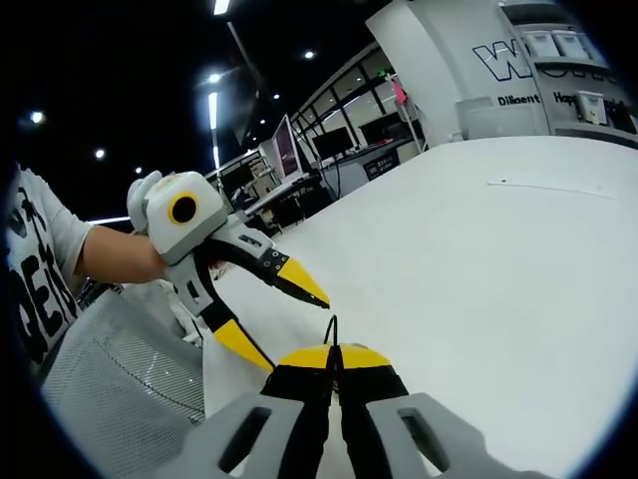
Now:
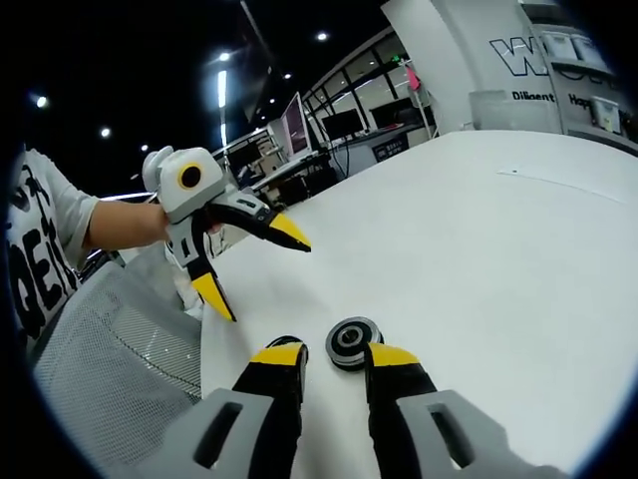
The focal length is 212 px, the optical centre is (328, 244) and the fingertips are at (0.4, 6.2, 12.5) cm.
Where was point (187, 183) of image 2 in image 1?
[180, 217]
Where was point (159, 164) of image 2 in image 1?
[145, 194]
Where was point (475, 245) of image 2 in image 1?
[465, 262]
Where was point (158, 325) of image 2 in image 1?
[158, 350]
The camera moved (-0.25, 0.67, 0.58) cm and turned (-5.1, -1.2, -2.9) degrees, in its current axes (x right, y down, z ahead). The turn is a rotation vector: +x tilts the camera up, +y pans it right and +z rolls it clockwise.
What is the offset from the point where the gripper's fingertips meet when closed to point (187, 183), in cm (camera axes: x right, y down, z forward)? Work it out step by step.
In image 1: (180, 217)
Lens distortion: too large to triangulate
Depth ≈ 17.4 cm
Right of the camera ≈ -14.3 cm
Down from the camera ≈ -6.3 cm
Offset = (right, down, depth) - fingertips = (-14.3, -6.3, 17.4) - (0.4, 6.2, 12.5) = (-14.7, -12.5, 4.9) cm
Between the fingers? no
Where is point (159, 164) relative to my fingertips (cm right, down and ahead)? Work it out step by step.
In image 1: (145, 194)
Lens distortion: too large to triangulate
Depth ≈ 16.1 cm
Right of the camera ≈ -18.3 cm
Down from the camera ≈ -8.7 cm
Offset = (right, down, depth) - fingertips = (-18.3, -8.7, 16.1) - (0.4, 6.2, 12.5) = (-18.7, -14.9, 3.6) cm
Between the fingers? no
